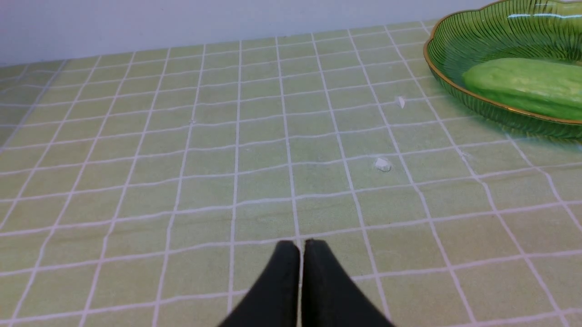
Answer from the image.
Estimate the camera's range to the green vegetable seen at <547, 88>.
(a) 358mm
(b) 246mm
a
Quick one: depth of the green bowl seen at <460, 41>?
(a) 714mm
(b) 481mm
b
